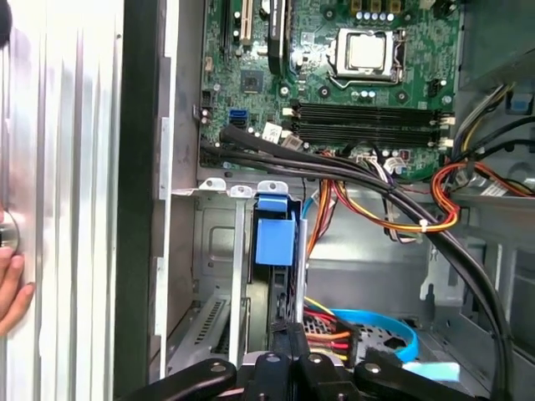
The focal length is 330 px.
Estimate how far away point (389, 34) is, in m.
0.315
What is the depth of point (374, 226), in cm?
34.6
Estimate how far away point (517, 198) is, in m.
0.223
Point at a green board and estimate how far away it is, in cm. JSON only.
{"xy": [431, 37], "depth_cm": 31.6}
